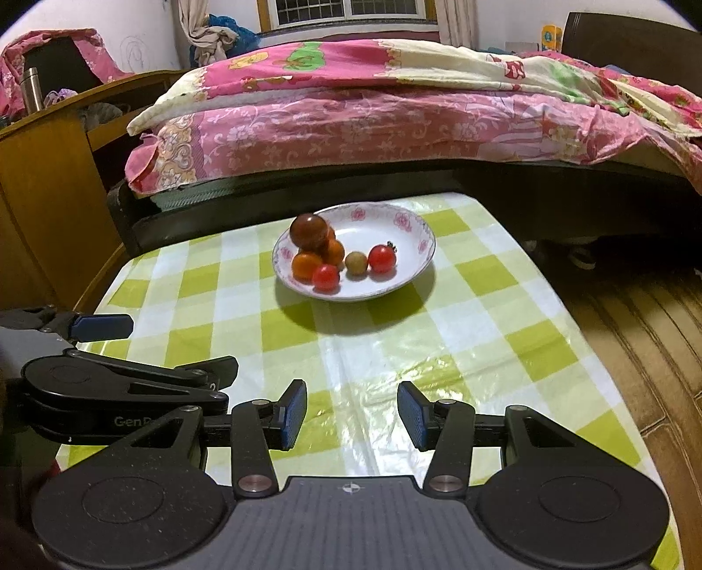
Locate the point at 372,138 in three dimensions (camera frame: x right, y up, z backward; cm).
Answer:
(2.6, 23.7, -40.9)

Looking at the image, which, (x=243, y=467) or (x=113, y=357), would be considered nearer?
(x=243, y=467)

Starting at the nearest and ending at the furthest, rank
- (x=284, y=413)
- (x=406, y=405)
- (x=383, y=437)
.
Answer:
(x=284, y=413) < (x=406, y=405) < (x=383, y=437)

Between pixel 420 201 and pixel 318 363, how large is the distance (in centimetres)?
28.9

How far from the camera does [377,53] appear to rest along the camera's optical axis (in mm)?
404

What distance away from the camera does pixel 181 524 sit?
0.039m

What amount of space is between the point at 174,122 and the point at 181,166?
80 mm

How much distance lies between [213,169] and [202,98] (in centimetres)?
12.8

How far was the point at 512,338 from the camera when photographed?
0.273m

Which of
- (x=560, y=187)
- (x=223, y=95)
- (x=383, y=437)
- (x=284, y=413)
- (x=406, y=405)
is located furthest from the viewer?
(x=560, y=187)

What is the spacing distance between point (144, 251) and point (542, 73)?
809 mm

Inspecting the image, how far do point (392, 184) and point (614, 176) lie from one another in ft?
1.545

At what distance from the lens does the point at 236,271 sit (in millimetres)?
391

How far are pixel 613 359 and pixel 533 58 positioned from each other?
65.3 centimetres

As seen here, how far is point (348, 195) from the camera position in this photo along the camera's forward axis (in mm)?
448

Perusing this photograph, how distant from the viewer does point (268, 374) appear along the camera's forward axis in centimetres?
28.0

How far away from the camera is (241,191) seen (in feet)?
1.457

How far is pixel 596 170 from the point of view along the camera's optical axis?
443 mm

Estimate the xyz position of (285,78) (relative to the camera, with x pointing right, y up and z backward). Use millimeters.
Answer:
(-97, 330, -372)

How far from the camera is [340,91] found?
394mm

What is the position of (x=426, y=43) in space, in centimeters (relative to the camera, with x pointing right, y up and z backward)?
(13.1, 47.8, -42.9)

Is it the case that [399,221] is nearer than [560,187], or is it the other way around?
[399,221]

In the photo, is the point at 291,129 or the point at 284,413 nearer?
the point at 284,413
